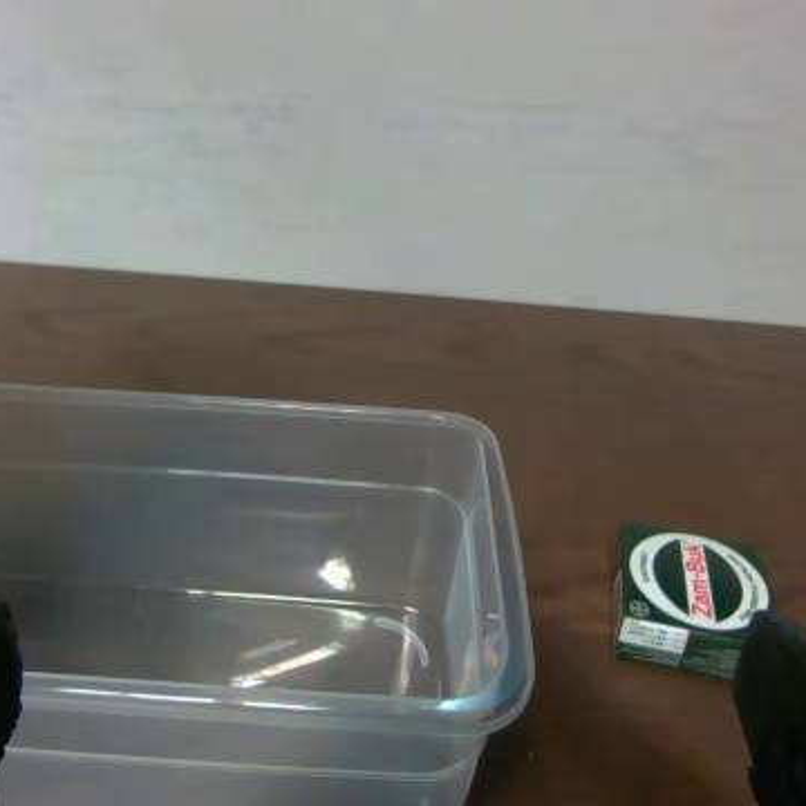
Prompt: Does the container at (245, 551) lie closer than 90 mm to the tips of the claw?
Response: No.

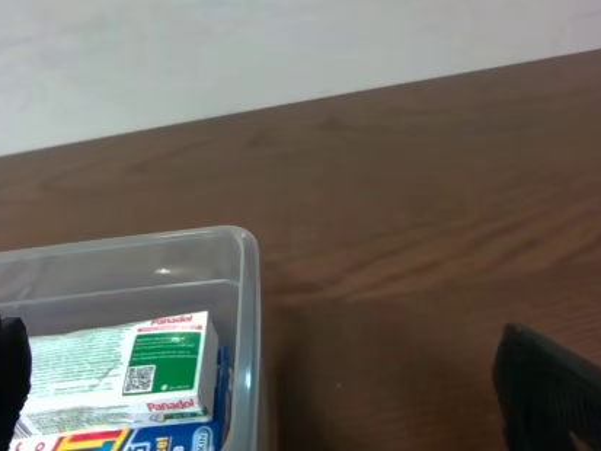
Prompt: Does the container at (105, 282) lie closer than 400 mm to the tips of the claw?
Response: Yes.

